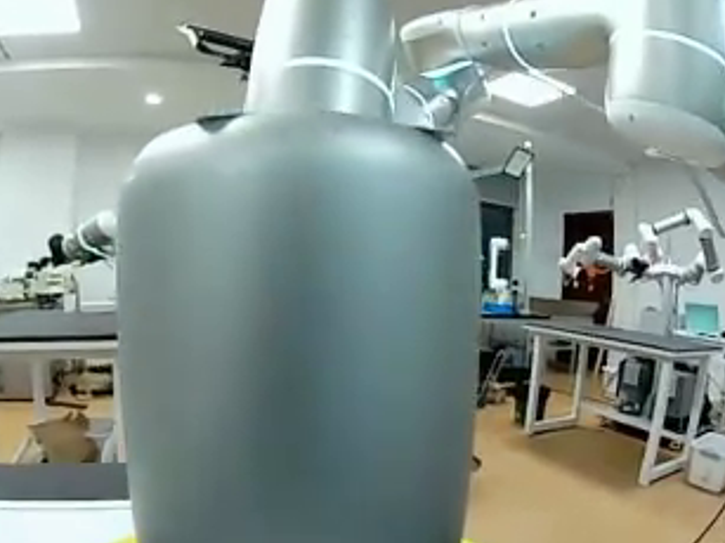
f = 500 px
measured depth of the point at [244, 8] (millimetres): 2767
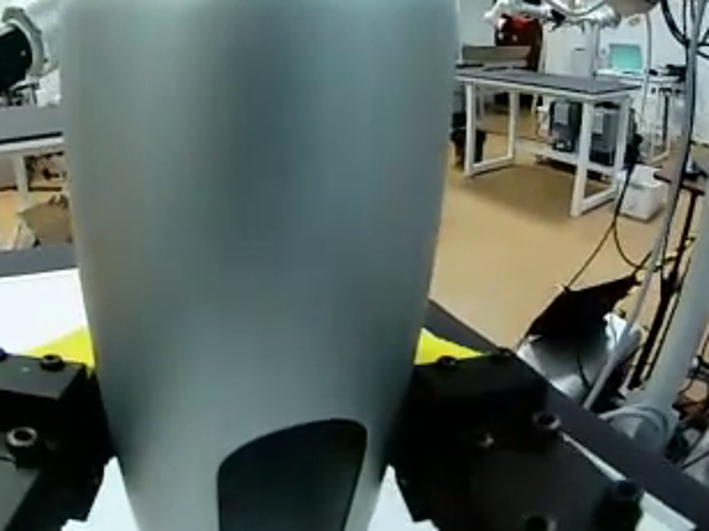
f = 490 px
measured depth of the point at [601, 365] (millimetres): 1088
